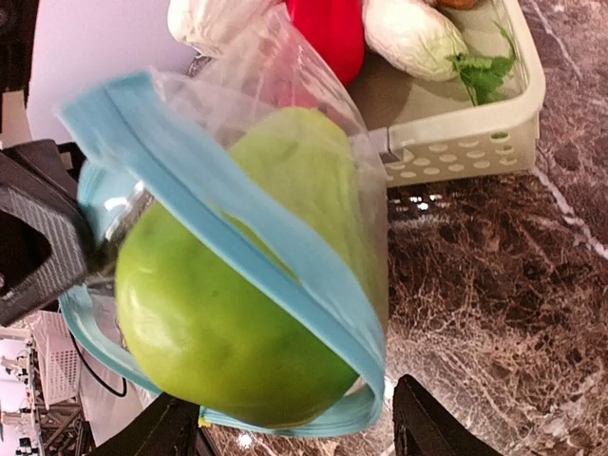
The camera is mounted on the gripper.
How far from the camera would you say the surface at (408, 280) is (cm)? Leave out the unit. 19.0
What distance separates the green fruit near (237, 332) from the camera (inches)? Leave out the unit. 2.3
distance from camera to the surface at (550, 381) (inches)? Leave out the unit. 4.7
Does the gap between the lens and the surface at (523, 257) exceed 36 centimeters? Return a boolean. false
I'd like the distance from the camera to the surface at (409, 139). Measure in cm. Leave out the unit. 11.6
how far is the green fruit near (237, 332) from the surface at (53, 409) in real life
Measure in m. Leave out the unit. 3.940
